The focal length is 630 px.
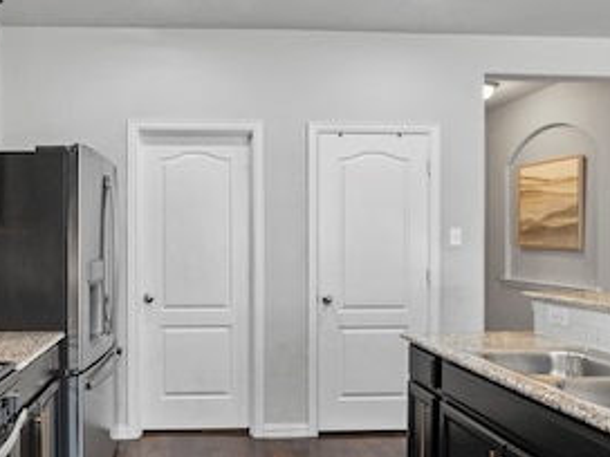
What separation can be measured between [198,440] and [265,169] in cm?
177

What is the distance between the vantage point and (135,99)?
12.7ft

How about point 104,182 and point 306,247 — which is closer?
point 104,182

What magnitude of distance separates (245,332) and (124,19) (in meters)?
2.09

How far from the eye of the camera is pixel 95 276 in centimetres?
297

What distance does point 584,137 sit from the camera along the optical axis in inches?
212

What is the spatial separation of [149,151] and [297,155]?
0.95 m

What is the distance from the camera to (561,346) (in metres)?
2.73

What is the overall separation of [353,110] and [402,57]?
47cm

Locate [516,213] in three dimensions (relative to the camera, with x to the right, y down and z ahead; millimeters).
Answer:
(1901, -121, 6270)

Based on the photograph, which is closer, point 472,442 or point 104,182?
point 472,442

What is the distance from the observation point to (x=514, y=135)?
6.37 m

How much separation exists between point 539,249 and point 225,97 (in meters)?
3.31

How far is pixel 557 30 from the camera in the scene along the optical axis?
171 inches

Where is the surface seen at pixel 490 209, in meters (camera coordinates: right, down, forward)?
(1.78, -0.18, 6.71)

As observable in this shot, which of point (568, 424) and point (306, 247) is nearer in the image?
point (568, 424)

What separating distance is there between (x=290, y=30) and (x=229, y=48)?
0.40 metres

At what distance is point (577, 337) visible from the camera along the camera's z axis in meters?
2.77

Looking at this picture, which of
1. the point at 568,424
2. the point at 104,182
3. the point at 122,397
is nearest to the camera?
the point at 568,424

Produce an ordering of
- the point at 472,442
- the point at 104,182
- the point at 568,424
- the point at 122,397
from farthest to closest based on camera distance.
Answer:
the point at 122,397
the point at 104,182
the point at 472,442
the point at 568,424

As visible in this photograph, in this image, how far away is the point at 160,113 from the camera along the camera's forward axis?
390cm

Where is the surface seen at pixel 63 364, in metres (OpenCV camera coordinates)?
(-1.10, 0.62, 2.70)

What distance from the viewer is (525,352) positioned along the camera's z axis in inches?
101
